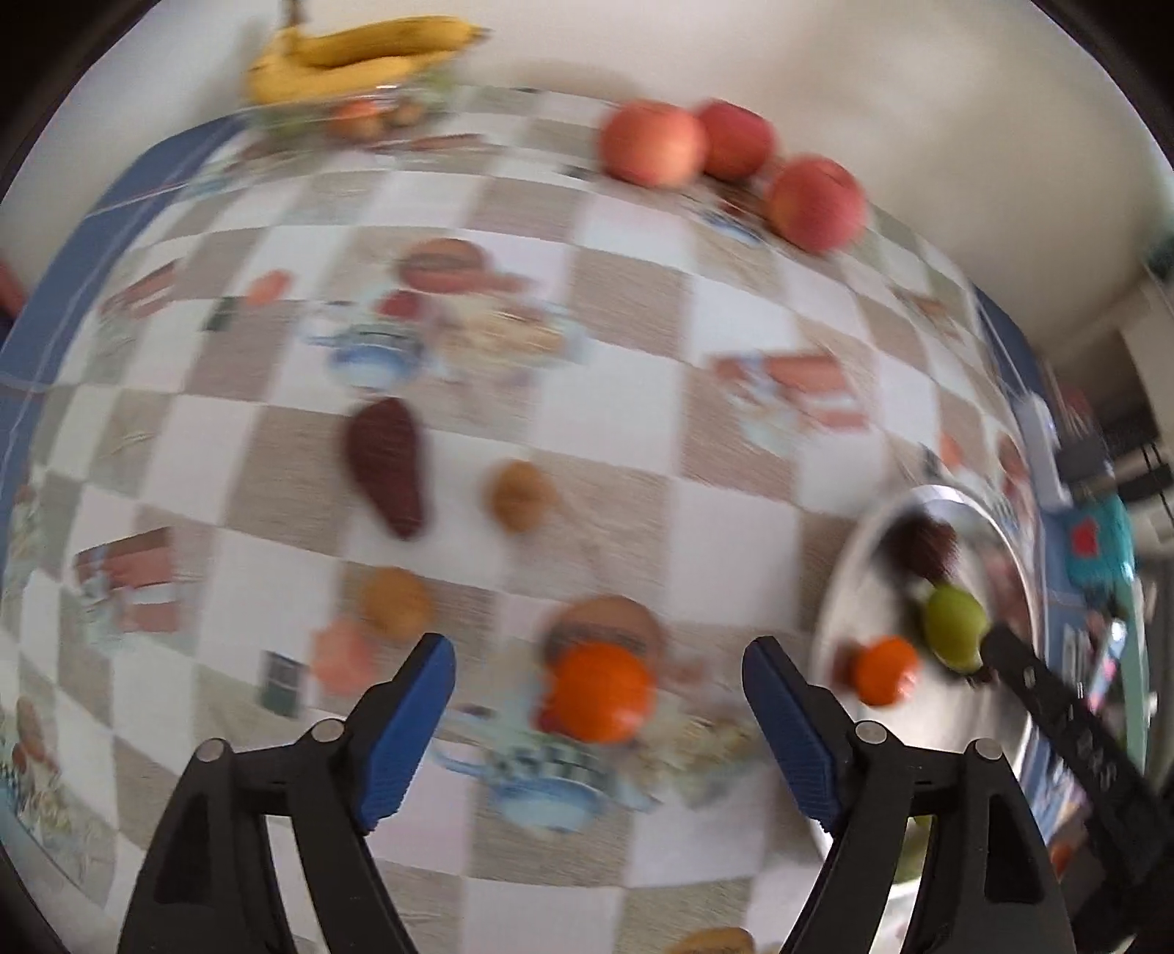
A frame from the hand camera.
Q: What is the distance between the camera and the small brown nut at (519, 498)?
A. 16.1 centimetres B. 22.8 centimetres
A: A
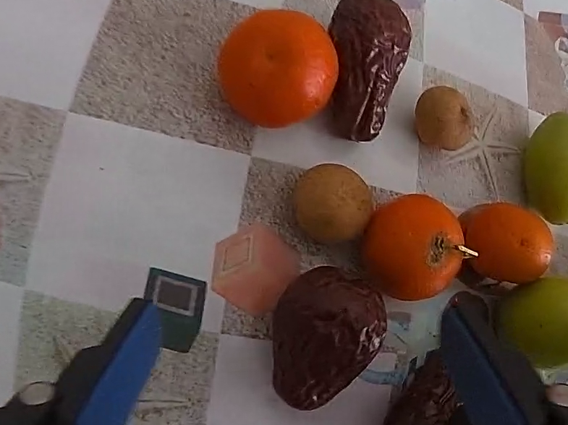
Q: What is the distance between the camera and the orange at (280, 58)?
A. 13.2 centimetres B. 7.9 centimetres
A: A
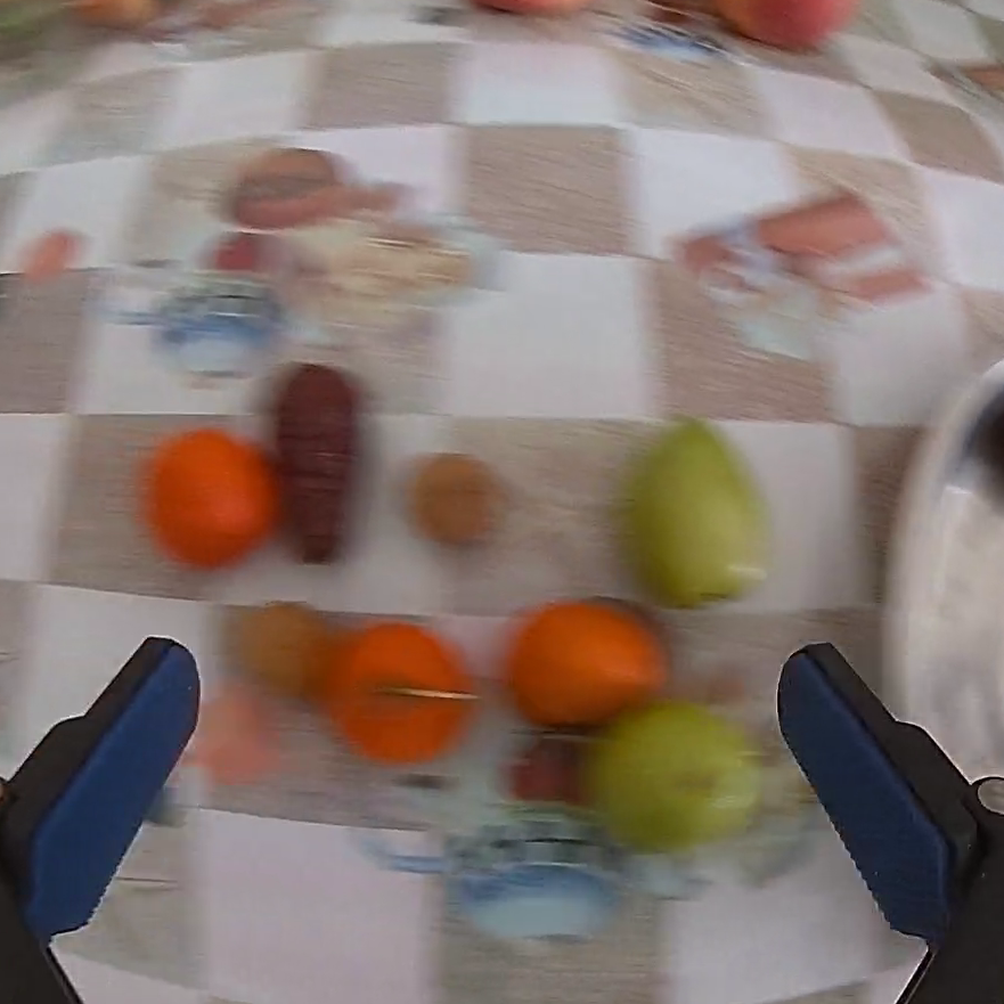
Q: What is the distance between the camera and the dark wrinkled date at (315, 410)?
A. 26.6 centimetres B. 18.6 centimetres C. 38.1 centimetres
A: B
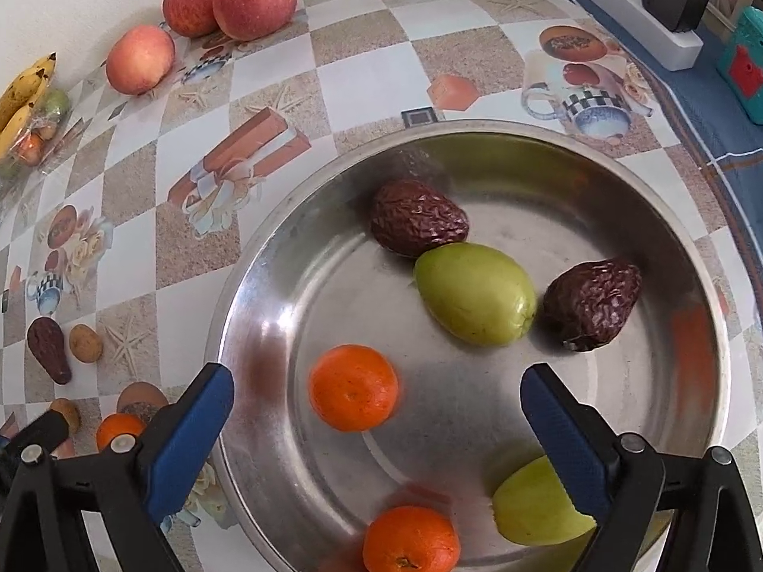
Q: What is the distance between the camera and the orange fruit at (354, 386)?
A. 3.1 centimetres B. 13.4 centimetres C. 6.4 centimetres D. 28.0 centimetres
A: B
